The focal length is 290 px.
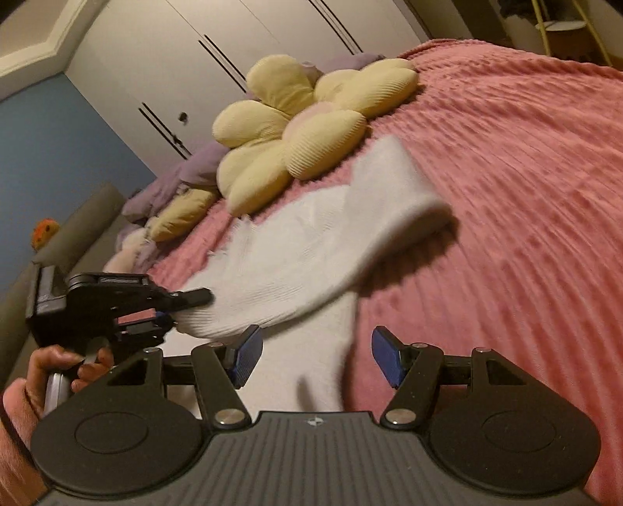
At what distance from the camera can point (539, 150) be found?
0.175 meters

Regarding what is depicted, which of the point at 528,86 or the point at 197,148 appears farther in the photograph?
the point at 197,148

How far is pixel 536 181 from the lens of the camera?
16.1 cm

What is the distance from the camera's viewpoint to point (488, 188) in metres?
0.192

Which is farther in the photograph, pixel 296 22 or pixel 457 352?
pixel 296 22

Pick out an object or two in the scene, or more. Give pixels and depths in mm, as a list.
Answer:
- yellow flower-shaped cushion (296,132): 481 mm
- small white ribbed garment (312,249): 284 mm
- pink bedspread (506,195): 175 mm

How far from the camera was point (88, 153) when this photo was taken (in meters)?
1.765

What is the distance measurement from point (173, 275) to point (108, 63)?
2.482 meters

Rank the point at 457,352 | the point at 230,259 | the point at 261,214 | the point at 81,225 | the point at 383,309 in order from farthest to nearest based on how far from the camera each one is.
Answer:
the point at 81,225 > the point at 261,214 > the point at 230,259 > the point at 383,309 > the point at 457,352

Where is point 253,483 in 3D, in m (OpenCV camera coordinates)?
(-0.010, 0.037, 0.038)

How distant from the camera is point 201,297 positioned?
10.92 inches

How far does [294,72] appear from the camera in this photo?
62.3 cm

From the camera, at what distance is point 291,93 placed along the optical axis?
633 millimetres

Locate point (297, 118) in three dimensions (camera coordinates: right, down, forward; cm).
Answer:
(-4.3, -34.7, 63.6)

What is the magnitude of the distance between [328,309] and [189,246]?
64.6 centimetres

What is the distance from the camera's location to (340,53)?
5.354 ft

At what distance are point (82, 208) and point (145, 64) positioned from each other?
4.211 feet

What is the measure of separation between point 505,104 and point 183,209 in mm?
861
